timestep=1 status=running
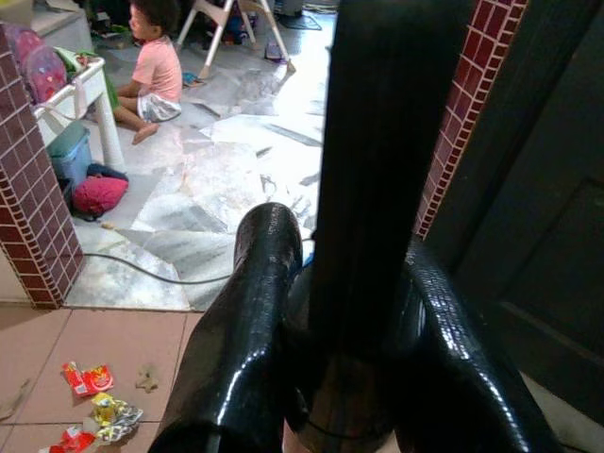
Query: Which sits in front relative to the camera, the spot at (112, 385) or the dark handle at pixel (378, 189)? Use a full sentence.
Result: Checking the spot at (112, 385) against the dark handle at pixel (378, 189), the one with less depth is the dark handle at pixel (378, 189).
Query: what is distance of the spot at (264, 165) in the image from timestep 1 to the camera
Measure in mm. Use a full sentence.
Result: The camera is separated from the spot at (264, 165) in the image from timestep 1 by 1601 millimetres.
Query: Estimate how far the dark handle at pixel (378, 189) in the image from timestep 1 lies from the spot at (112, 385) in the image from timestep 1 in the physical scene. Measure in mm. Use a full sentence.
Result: distance from the spot at (112, 385) in the image from timestep 1 to the dark handle at pixel (378, 189) in the image from timestep 1 is roughly 954 millimetres
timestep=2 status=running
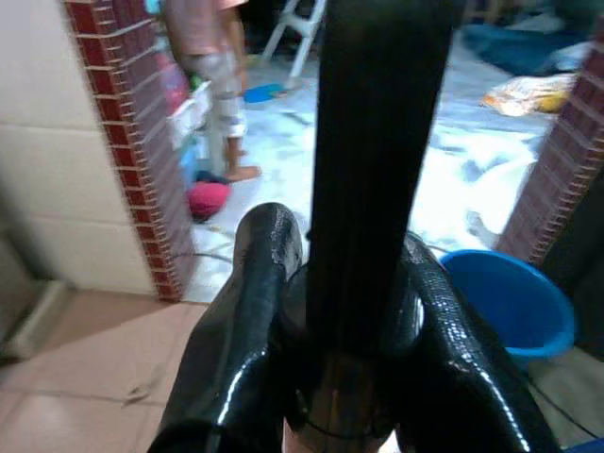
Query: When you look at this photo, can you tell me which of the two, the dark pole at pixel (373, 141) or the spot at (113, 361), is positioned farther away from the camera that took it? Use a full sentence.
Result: Of the pair the dark pole at pixel (373, 141) and the spot at (113, 361), the one farther out is the spot at (113, 361).
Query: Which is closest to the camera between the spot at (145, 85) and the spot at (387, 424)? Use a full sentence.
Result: Looking at the spot at (145, 85) and the spot at (387, 424), the camera sits closer to the spot at (387, 424).
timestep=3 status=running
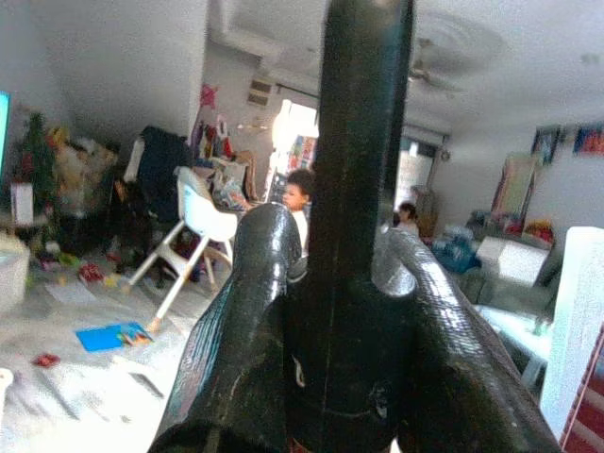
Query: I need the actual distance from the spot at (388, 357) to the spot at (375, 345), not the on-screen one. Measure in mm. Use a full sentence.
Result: As the crow flies, the spot at (388, 357) to the spot at (375, 345) is 3 millimetres.
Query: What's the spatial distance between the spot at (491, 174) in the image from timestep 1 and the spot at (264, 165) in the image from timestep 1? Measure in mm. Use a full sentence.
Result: The distance from the spot at (491, 174) in the image from timestep 1 to the spot at (264, 165) in the image from timestep 1 is 988 millimetres.
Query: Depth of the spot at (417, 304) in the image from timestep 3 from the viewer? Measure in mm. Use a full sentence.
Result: Measured from the camera, the spot at (417, 304) in the image from timestep 3 is 63 millimetres away.
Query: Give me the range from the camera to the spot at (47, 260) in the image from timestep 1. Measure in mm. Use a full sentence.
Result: The estimated depth of the spot at (47, 260) in the image from timestep 1 from the camera is 883 millimetres.
